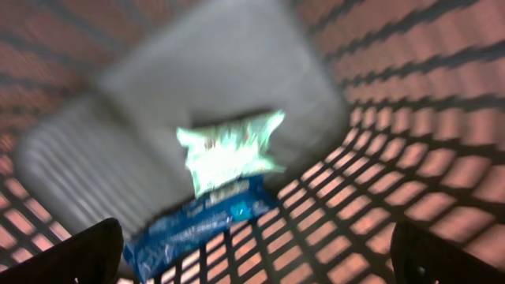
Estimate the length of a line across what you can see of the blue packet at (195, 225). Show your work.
Physical span: about 18.5 cm
Endpoints: (128, 264), (263, 187)
Span in pixels = sqrt((263 - 128)^2 + (264 - 187)^2) = 155 px
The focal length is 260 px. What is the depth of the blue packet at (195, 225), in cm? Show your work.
Distance from the camera = focal length * physical span / span in pixels = 260 * 18.5 / 155 = 31.0 cm
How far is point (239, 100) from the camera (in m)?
0.315
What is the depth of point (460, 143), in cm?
17.3
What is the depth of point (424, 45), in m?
0.164
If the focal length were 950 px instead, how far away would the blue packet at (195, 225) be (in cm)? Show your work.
Distance from the camera = focal length * physical span / span in pixels = 950 * 18.5 / 155 = 113.4 cm
